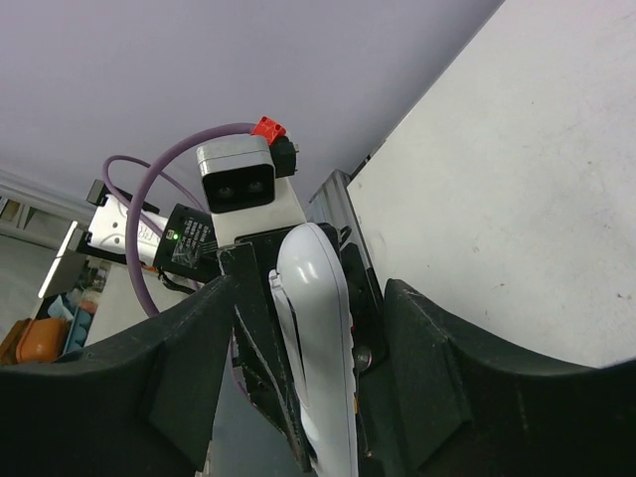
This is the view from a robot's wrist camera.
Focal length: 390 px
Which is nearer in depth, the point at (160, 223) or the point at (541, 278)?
point at (541, 278)
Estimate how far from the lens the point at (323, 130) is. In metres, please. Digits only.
0.690
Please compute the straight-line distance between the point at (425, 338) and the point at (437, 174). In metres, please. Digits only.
0.447
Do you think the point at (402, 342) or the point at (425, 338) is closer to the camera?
point at (425, 338)
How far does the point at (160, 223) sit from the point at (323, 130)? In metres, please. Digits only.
0.361
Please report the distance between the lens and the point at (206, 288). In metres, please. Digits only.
0.128
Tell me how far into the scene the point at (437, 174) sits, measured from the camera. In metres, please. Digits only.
0.510
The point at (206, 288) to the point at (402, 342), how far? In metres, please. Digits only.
0.065
